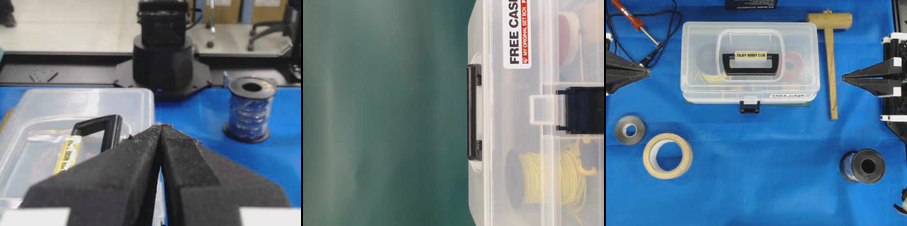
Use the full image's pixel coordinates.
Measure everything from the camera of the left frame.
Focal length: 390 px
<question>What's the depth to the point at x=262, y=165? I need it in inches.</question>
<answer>approximately 5 inches</answer>
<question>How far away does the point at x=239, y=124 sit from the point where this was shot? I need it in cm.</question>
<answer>approximately 60 centimetres</answer>
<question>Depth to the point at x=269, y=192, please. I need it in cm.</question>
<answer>approximately 6 centimetres</answer>
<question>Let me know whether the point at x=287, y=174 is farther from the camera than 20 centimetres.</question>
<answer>no</answer>
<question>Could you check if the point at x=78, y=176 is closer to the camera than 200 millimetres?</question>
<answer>yes</answer>
